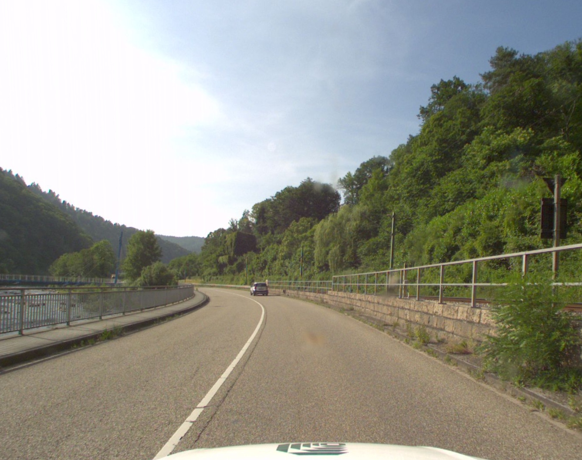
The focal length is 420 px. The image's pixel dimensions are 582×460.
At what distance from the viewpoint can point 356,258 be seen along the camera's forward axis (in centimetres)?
6352

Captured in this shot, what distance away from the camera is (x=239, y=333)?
13188 mm

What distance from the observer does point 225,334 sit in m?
12.9

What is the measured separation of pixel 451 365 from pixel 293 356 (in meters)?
3.08

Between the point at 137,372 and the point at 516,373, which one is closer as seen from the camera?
the point at 516,373

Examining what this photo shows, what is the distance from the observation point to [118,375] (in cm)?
694

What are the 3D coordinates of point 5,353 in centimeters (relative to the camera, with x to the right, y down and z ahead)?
(-547, 237, 809)

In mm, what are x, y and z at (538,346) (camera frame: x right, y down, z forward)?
(3457, 1609, 5613)

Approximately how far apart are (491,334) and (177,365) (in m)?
5.55

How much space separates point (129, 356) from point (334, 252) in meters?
54.4

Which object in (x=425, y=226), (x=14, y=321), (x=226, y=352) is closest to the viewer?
(x=226, y=352)

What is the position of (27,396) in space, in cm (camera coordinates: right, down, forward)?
(-356, 224, 563)

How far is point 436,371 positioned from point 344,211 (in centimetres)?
5846

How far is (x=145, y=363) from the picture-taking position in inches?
311

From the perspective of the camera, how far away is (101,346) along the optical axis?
405 inches

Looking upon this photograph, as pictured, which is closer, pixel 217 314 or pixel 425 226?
pixel 217 314

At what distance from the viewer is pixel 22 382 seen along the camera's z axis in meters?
6.49

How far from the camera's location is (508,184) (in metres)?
33.0

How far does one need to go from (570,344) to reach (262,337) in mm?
8194

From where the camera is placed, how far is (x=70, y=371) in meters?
7.04

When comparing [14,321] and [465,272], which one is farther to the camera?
[465,272]

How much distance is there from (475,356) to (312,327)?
759cm

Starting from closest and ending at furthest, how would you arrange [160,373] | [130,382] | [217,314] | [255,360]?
1. [130,382]
2. [160,373]
3. [255,360]
4. [217,314]
